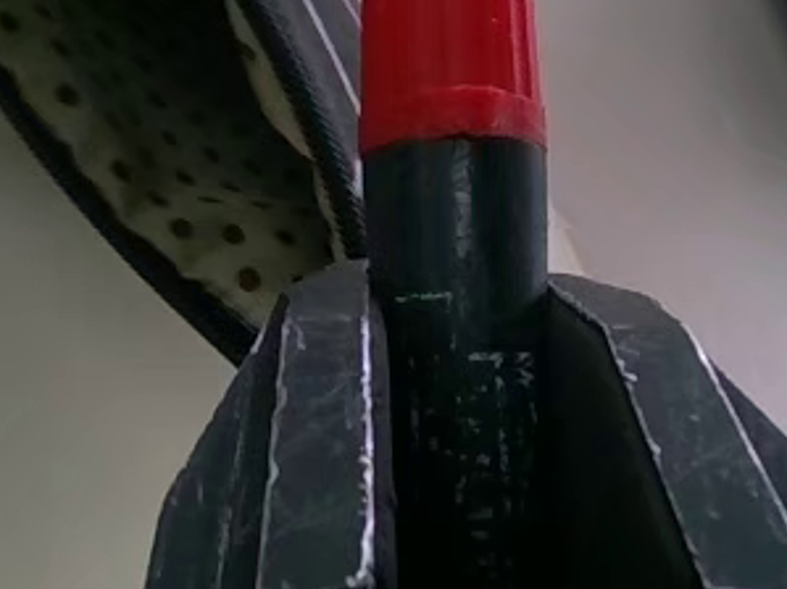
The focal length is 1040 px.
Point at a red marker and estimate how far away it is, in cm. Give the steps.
Pixel: (454, 114)
Edge pixels: (386, 322), (539, 316)
Span in the image = √((539 − 386)² + (322 − 316)²) = 153 px
True span ≈ 1.3 cm
Distance from the camera = focal length × true span ÷ span in the image = 1040 × 1.3 ÷ 153 = 8.8 cm
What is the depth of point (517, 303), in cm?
8.6
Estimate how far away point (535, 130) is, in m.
0.10
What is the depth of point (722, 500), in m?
0.06
